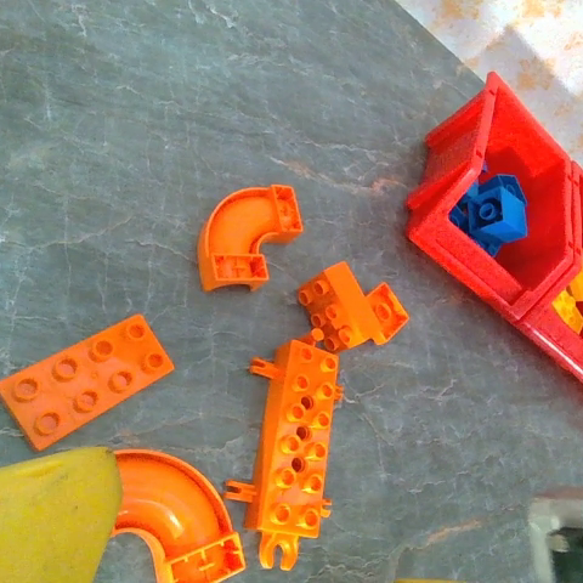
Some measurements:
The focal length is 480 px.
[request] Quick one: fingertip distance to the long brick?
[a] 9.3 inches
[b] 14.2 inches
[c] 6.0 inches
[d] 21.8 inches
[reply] [c] 6.0 inches
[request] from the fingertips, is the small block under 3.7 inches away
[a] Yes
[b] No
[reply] [b] No
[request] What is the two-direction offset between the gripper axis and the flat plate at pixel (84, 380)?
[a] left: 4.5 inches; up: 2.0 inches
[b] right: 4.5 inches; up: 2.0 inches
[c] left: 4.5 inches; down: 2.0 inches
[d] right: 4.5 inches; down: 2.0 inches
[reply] [c] left: 4.5 inches; down: 2.0 inches
